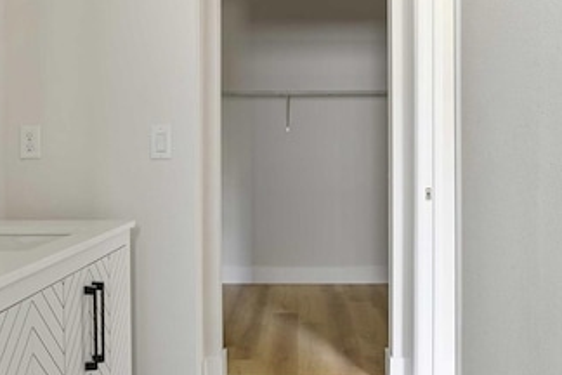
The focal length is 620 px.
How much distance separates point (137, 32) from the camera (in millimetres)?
2117

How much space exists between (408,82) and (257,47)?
7.50 feet

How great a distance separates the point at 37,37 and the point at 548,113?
1711 millimetres

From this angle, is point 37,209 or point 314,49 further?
point 314,49

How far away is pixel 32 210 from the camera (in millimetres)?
2171

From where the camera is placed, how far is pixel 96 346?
168cm

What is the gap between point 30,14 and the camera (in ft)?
7.04

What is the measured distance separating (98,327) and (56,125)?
31.4 inches

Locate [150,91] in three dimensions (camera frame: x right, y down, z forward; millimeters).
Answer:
(-449, -333, 2122)

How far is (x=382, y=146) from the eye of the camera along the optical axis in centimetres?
479

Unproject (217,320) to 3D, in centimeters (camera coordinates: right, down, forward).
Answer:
(-29, 60, 284)

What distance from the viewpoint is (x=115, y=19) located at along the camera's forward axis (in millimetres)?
2121

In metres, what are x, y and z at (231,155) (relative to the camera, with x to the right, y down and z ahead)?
(-0.38, -0.25, 4.83)

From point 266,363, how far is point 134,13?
1876 millimetres

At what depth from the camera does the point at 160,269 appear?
7.07 ft

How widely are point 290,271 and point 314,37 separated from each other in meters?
1.84

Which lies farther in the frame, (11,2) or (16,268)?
(11,2)

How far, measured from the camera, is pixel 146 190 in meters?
2.14

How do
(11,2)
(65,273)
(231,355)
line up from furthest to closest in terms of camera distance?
(231,355) > (11,2) > (65,273)

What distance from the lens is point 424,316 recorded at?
2.66 meters

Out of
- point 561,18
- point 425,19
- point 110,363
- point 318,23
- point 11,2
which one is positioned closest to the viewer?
point 561,18

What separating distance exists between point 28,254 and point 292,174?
11.6 ft
